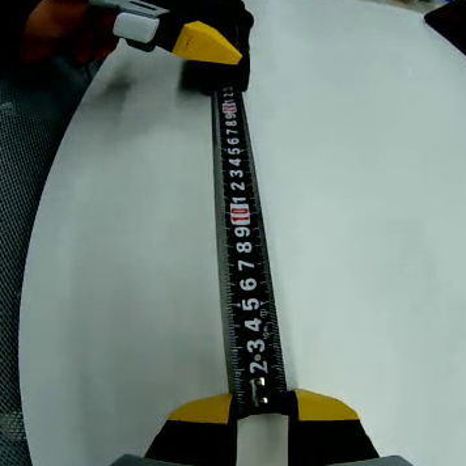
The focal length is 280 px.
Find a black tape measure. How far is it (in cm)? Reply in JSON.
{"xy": [250, 318], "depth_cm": 11.9}
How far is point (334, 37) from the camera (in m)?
0.24
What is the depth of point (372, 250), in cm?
15.0
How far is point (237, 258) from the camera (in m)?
0.13
